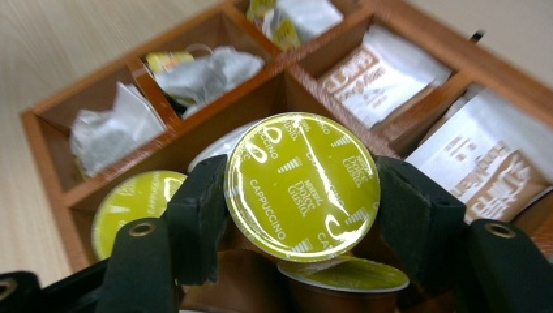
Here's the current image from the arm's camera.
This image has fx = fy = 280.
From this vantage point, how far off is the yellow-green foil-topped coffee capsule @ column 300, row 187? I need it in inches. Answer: 3.3 in, roughly.
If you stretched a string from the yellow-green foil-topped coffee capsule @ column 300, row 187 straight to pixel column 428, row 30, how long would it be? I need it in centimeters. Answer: ~12.2 cm
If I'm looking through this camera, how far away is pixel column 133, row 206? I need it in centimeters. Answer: The camera is 12.9 cm from pixel column 133, row 206.
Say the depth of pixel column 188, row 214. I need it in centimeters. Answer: Estimated at 6.6 cm.
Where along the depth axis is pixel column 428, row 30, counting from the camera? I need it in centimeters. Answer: That's 14.8 cm.
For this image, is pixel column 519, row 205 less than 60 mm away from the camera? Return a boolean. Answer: False
